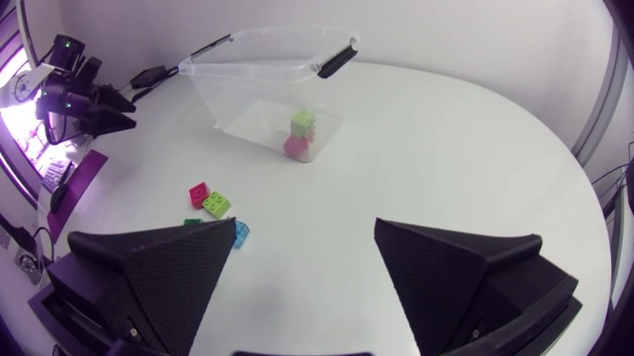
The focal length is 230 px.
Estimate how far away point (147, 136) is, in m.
0.53
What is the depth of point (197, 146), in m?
0.45
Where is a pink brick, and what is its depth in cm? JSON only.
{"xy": [199, 192], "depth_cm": 33.8}
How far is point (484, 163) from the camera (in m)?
0.32
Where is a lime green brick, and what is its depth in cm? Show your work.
Pixel: (302, 123)
Edges: (292, 134), (313, 113)
Apparent size = sqrt((313 - 292)^2 + (134 - 113)^2) = 30 px
Physical size: about 4.3 cm
Depth = focal length * physical size / apparent size = 230 * 4.3 / 30 = 33.0 cm
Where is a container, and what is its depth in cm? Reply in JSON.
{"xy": [256, 72], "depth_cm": 24.3}
